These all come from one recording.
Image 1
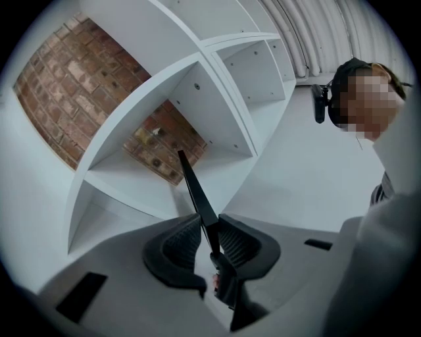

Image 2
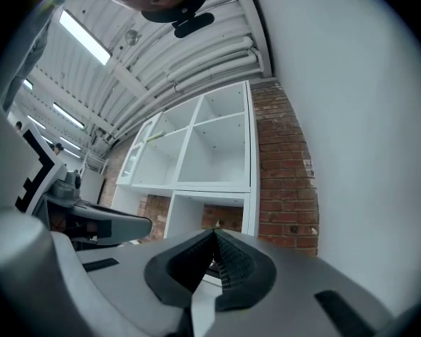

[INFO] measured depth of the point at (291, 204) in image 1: 0.381 m
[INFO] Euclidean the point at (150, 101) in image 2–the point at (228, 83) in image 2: 1.181 m
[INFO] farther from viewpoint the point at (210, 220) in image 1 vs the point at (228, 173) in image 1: The point at (228, 173) in image 1
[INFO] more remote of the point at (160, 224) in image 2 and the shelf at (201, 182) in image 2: The point at (160, 224) in image 2
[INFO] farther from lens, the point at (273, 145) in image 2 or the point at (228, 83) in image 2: The point at (228, 83) in image 2
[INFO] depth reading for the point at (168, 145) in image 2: 0.699 m
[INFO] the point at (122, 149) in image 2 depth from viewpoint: 2.056 m
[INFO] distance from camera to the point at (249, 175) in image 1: 0.621 m
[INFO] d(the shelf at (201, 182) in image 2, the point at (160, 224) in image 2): 0.662 m
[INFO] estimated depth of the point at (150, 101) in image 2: 1.408 m
